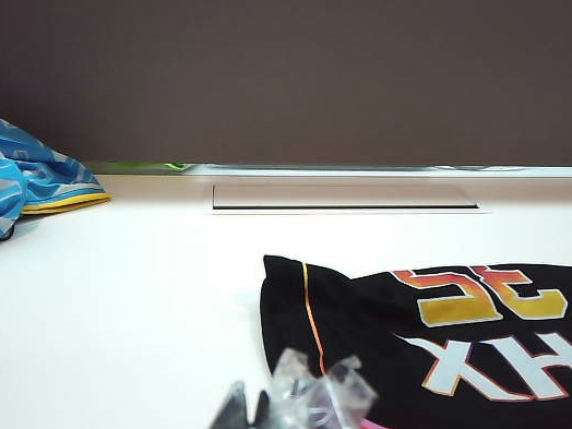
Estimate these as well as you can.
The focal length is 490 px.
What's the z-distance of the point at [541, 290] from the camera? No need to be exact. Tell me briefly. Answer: Estimated at 47 cm.
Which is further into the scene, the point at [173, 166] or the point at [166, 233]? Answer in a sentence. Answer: I'd go with the point at [173, 166].
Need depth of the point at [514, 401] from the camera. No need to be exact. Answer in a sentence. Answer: I'd estimate 34 cm.
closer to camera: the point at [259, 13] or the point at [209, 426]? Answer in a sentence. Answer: The point at [209, 426] is in front.
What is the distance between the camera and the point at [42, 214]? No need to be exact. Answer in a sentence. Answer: The camera is 61 cm from the point at [42, 214].
